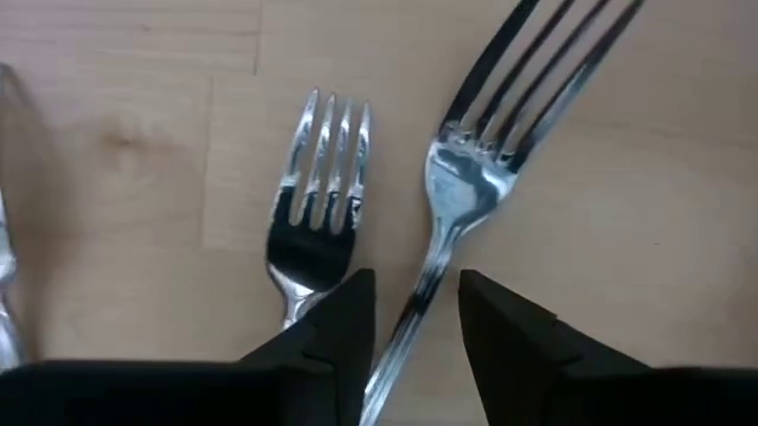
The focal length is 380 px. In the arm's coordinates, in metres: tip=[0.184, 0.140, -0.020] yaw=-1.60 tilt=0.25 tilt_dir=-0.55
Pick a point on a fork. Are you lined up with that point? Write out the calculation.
Fork: pixel (309, 246)
Where the gripper would land: (417, 279)
Error right in the image ≈ -0.029 m
Error up in the image ≈ 0.012 m
Image right, in the arm's axes = (cos(yaw), sin(yaw)) = (cos(-1.60), sin(-1.60)) = (-0.029, -1.000)
Image up, in the arm's axes = (-sin(yaw), cos(yaw)) = (1.000, -0.029)
Move = error right × image right + error up × image up = -0.029 × (-0.029, -1.000) + 0.012 × (1.000, -0.029) = (0.013, 0.029) m
New position = tip + move = (0.184, 0.140) + (0.013, 0.029) = (0.197, 0.169) m
Length of the move = √(0.013² + 0.029²) = 0.032 m
Lined up (within 0.02 m)? 0.032 ≥ 0.02, so no
